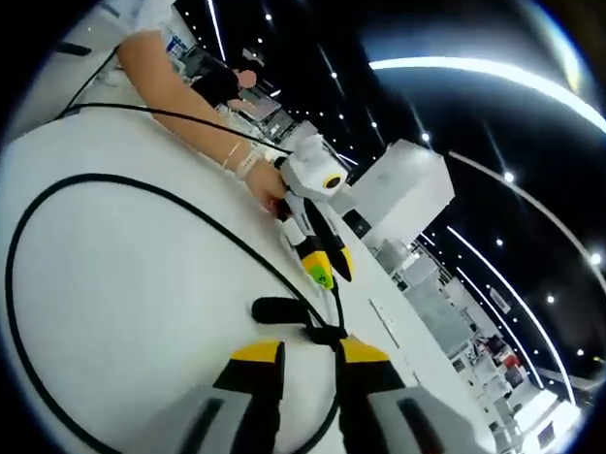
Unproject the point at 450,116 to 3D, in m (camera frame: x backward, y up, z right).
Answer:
(-2.085, 1.674, 2.120)

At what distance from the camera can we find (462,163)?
8.719 ft

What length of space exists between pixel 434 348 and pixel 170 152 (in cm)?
90.1

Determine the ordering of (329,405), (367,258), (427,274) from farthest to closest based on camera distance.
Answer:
(427,274)
(367,258)
(329,405)

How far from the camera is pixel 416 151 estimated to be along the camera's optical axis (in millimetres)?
2848

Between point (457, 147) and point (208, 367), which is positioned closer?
point (208, 367)

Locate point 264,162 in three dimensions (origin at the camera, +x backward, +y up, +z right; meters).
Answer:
(-0.306, 0.102, -0.061)

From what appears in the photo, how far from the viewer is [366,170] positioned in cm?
364.3

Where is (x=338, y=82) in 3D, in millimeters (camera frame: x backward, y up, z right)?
(-3536, 3109, 734)

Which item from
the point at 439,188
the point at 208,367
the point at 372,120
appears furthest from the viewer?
the point at 372,120

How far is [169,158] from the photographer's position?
21.2cm

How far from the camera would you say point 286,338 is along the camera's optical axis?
0.14 meters

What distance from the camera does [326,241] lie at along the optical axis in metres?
0.30

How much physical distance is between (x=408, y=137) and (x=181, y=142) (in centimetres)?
420.6

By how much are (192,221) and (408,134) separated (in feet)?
13.92

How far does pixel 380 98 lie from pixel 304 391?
163.91 inches

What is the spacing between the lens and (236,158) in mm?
293

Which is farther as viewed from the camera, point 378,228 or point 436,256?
point 436,256

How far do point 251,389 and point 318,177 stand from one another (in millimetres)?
242

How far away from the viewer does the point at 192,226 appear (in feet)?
0.52

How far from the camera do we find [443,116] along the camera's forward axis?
2208 mm

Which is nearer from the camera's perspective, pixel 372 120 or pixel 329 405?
pixel 329 405

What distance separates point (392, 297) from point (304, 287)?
19.58 inches
